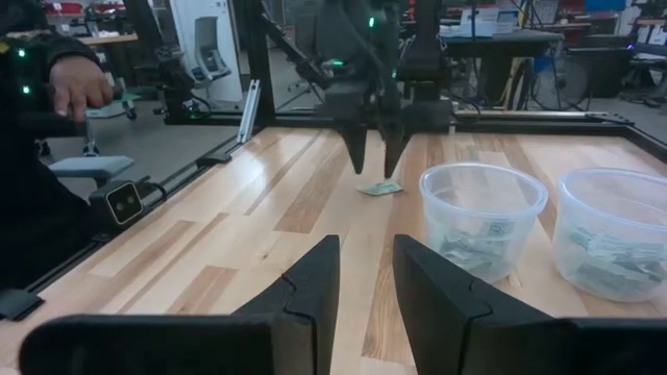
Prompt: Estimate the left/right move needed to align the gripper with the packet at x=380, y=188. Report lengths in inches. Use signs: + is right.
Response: 2.2

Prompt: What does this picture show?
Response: A wooden-topped work table in a busy workshop, with dark gripper jaws in view and clear plastic tubs holding small flat packet-like items.

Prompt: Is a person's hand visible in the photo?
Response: Yes, on the left side.

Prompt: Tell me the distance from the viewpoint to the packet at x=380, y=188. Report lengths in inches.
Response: 19.2

